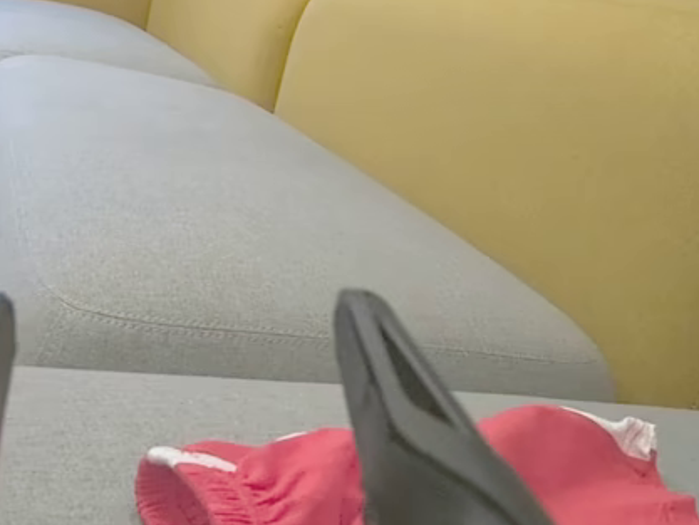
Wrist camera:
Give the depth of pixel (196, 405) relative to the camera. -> It's 41.1 cm away.
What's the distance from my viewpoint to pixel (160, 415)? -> Estimated at 38.4 cm.
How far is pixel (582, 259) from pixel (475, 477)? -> ~86.8 cm
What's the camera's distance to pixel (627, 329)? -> Close to 85.9 cm.
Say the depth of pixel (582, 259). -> I'd say 91.9 cm.
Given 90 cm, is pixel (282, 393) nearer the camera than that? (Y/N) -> Y
